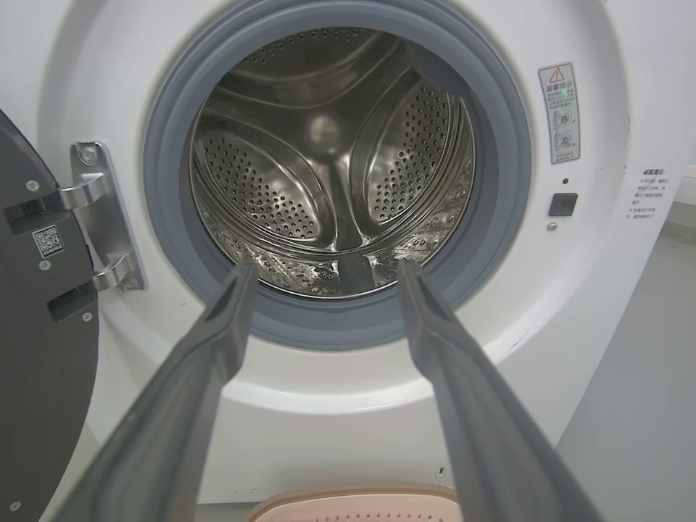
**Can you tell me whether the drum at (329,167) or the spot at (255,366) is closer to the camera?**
spot at (255,366)

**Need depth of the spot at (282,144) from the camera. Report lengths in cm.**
65.9

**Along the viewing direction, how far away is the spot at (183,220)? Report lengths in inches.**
12.7

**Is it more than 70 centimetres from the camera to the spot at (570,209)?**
no

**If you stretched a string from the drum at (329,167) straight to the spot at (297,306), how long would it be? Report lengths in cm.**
34.6

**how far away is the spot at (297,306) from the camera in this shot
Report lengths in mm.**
442

